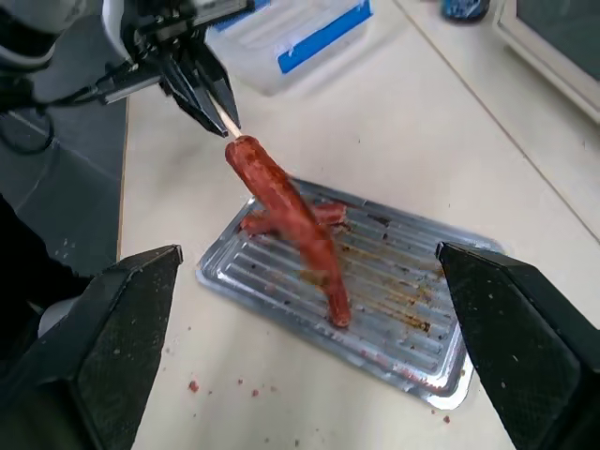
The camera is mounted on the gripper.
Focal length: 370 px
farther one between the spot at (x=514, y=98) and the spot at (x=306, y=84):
spot at (x=306, y=84)
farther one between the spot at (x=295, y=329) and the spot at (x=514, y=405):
spot at (x=295, y=329)
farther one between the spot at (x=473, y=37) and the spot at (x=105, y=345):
spot at (x=473, y=37)
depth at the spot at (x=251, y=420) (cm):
26
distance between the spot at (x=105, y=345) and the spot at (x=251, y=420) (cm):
23
